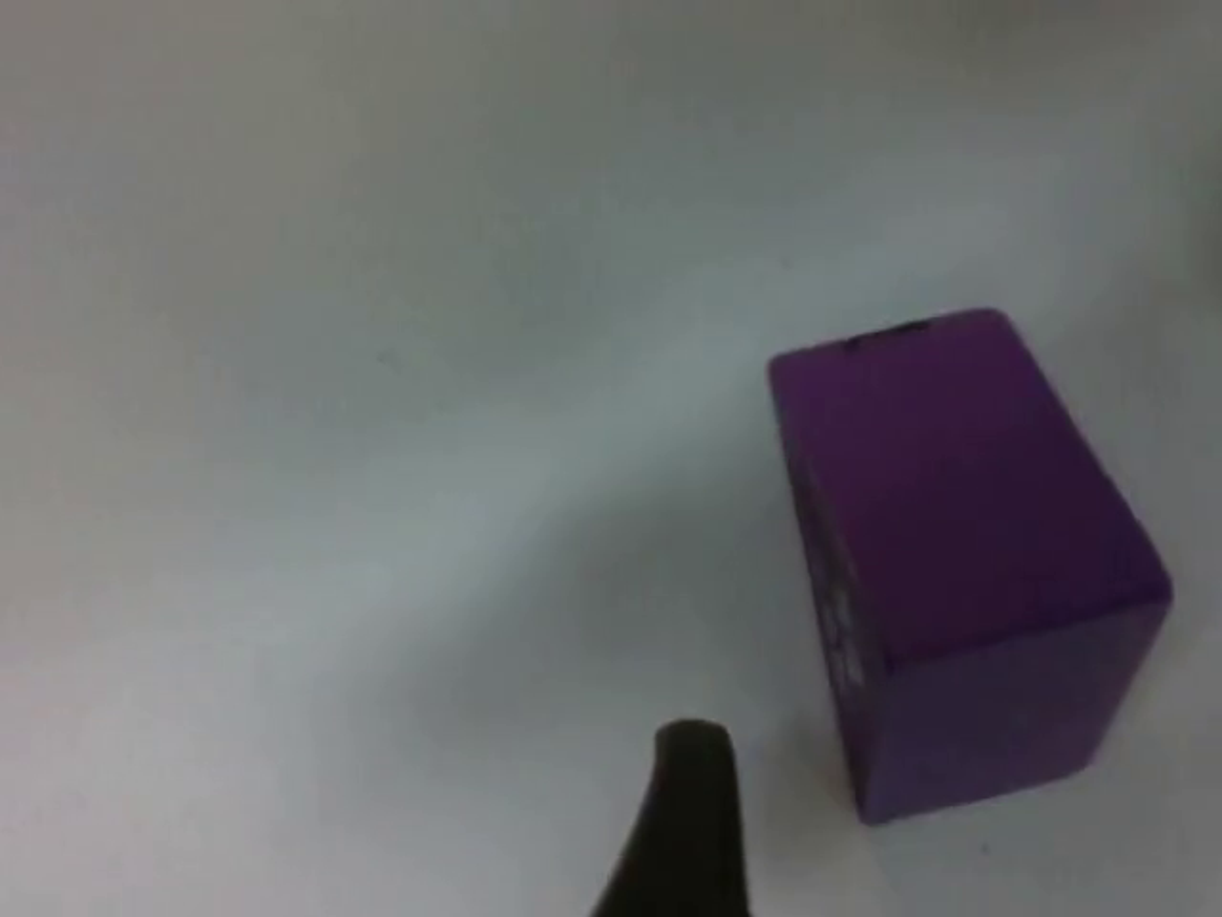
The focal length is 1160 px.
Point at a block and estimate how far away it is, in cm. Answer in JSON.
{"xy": [955, 554], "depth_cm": 12.1}
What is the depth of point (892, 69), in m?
0.144
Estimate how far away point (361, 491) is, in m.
0.141
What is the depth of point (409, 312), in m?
0.140
